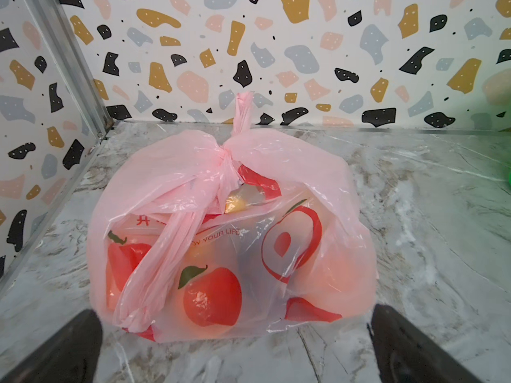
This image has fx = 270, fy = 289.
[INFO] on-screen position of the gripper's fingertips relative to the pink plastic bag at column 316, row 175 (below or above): below
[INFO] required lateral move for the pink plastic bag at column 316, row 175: right
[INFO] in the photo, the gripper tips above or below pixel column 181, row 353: above
